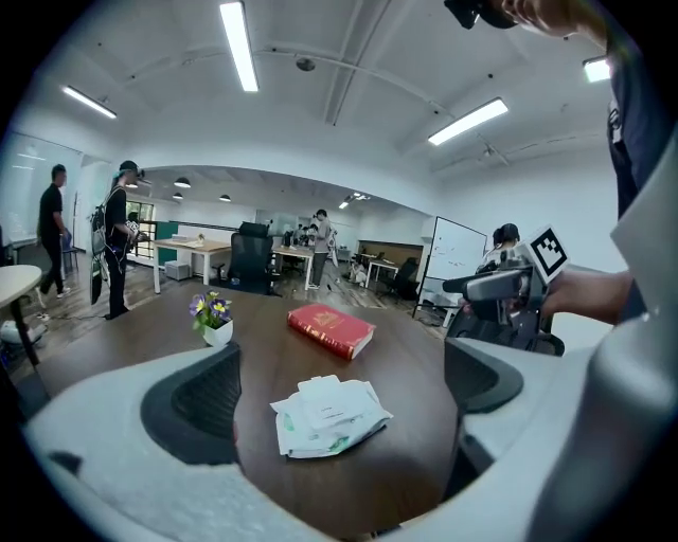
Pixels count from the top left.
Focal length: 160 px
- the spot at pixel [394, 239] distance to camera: 4706 mm
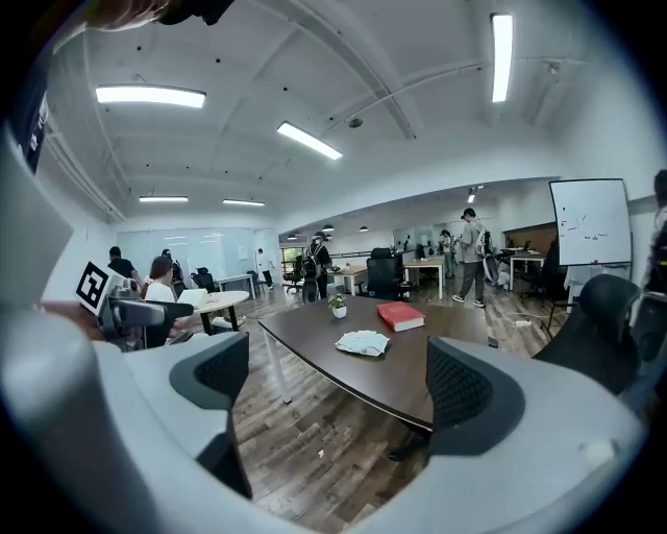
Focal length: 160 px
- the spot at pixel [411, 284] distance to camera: 2702 mm
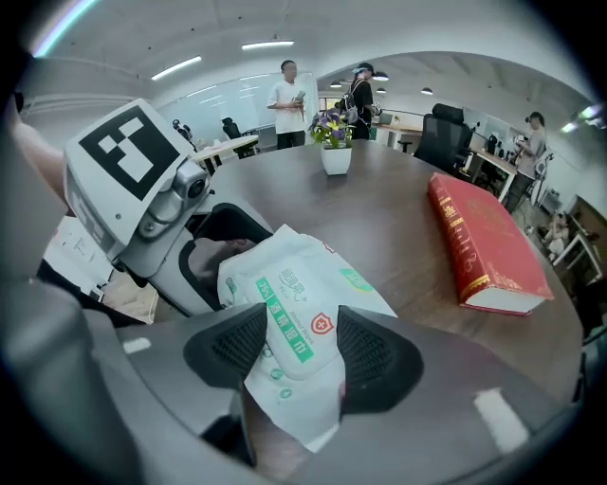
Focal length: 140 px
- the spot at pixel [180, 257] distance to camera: 92 mm
